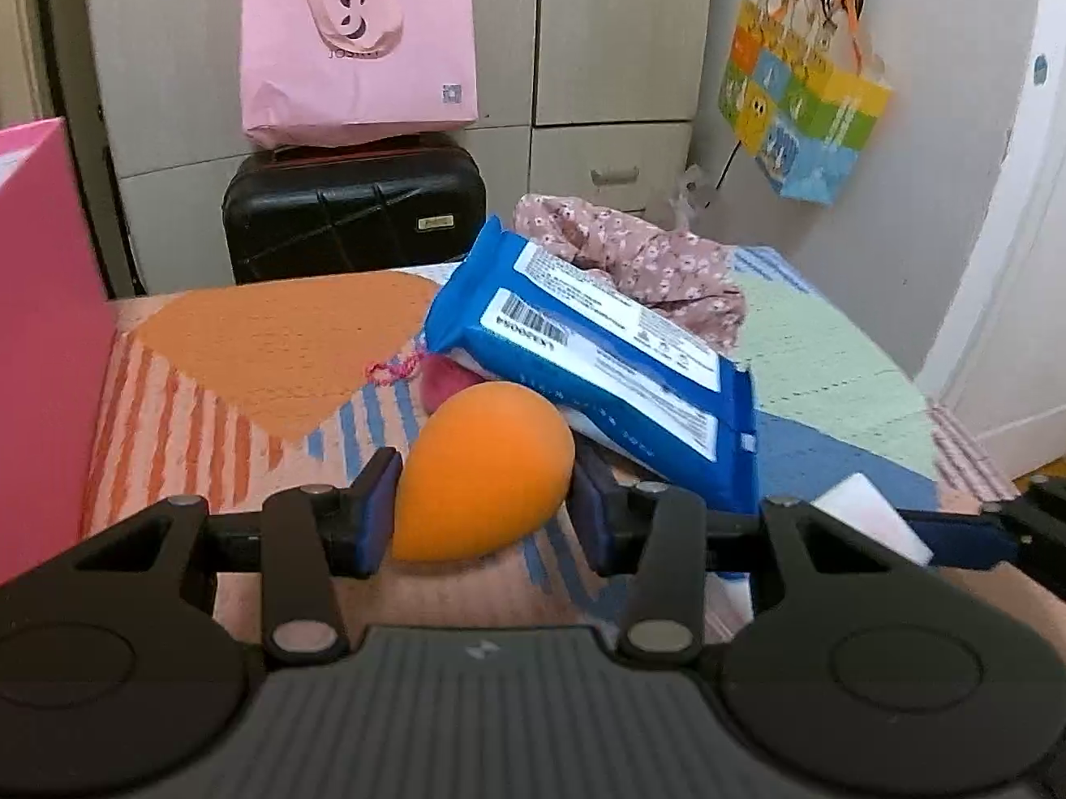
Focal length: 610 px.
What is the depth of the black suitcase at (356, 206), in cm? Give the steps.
Real size ≈ 34.0 cm
Edge pixels: (223, 220), (484, 193)
Size in the image = √((484 - 223)² + (220 - 193)²) = 262 px
Distance from the camera = focal length × real size / size in the image = 610 × 34.0 / 262 = 79.2 cm
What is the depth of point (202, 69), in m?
0.764
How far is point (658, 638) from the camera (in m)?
0.060
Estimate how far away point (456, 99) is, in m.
0.754
